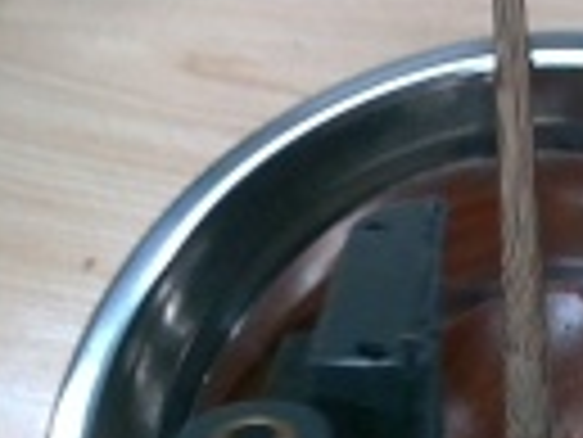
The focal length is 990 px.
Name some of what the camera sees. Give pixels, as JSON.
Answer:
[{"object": "single chopstick", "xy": [512, 83]}]

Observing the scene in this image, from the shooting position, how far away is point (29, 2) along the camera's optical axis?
0.949 ft

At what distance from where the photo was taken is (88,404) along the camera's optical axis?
0.489 ft

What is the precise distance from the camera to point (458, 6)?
24.2 cm

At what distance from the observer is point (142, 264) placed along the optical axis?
0.525 feet

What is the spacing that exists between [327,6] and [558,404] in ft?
0.437

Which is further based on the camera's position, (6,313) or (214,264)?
(6,313)

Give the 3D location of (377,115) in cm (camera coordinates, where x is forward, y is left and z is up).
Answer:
(16.7, -1.5, 1.8)

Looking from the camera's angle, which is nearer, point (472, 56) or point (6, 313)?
point (472, 56)

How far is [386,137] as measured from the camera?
16.9 cm

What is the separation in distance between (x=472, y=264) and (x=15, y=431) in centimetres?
10.2

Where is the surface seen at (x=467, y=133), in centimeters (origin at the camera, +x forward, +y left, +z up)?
(16.9, -3.1, 1.5)

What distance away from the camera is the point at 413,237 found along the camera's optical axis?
0.097 m

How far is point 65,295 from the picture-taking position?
0.746ft

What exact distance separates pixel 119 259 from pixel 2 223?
0.034 metres

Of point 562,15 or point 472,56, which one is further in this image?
point 562,15

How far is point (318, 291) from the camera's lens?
0.574 feet

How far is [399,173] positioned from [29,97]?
5.06 inches
